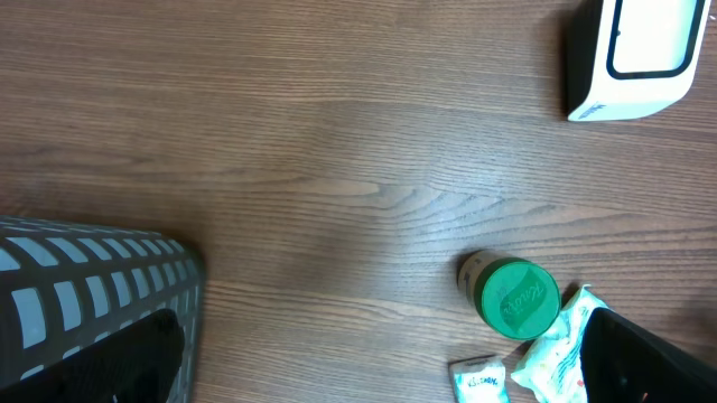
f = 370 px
how should the end effector move to reach the packet at (476, 373), relative to itself
11.5 cm to the right, 23.3 cm down and 17.3 cm forward to reach the packet at (476, 373).

Estimate the left/right move needed to align the gripper with the grey basket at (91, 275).
My estimate is 14.9 cm to the left.

State the lateral offset of the jar lid with respect to the gripper tips.
Maybe 13.1 cm to the right.

if the hand moves 13 cm straight ahead, does it still fall short of the grey basket
no

Does the TCP fall short of the jar lid after 20 cm along its heading?
no

